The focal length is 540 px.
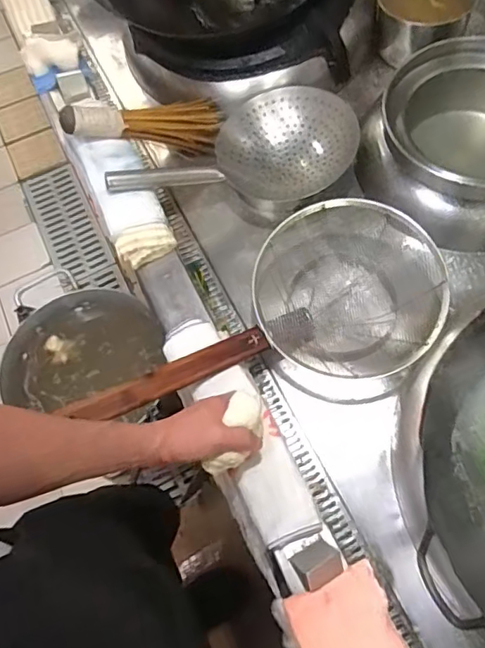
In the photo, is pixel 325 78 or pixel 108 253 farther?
pixel 108 253

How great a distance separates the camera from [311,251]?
920mm

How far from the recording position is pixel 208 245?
3.364 feet

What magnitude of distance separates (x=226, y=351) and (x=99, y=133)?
1.520 ft

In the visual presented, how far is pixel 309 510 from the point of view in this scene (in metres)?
0.696

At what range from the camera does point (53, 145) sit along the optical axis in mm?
1982

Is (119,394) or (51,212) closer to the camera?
(119,394)

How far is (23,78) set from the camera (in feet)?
6.784

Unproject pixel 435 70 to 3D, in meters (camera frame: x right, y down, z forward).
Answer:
(0.340, -0.449, 0.916)

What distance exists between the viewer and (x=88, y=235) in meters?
1.850

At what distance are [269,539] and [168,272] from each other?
435 mm

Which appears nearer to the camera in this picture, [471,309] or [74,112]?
[471,309]

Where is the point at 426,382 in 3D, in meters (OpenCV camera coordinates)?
(0.260, 0.082, 0.756)

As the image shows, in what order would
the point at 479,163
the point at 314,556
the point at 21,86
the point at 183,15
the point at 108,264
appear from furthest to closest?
the point at 21,86 > the point at 108,264 > the point at 183,15 > the point at 479,163 > the point at 314,556

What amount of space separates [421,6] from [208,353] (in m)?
0.855

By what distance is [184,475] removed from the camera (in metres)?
1.510

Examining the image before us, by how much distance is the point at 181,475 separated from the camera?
1510mm

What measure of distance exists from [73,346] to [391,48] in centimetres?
88.7

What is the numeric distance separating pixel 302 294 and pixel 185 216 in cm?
28.4

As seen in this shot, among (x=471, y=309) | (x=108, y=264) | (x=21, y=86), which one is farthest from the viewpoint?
(x=21, y=86)

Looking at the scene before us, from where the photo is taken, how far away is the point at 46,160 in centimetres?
196.7

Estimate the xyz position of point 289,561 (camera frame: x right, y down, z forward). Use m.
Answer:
(0.059, 0.293, 0.682)

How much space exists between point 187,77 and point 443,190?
547mm
